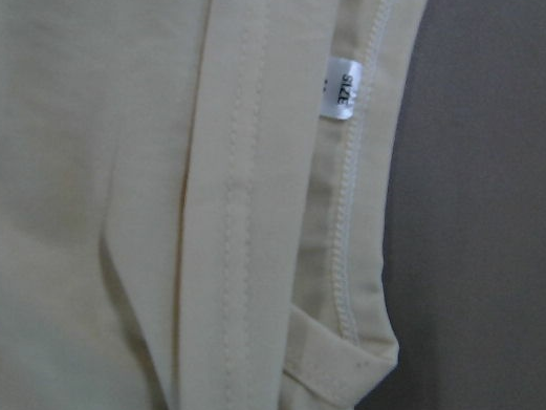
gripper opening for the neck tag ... 1 cm
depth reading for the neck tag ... 16 cm
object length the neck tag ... 2 cm
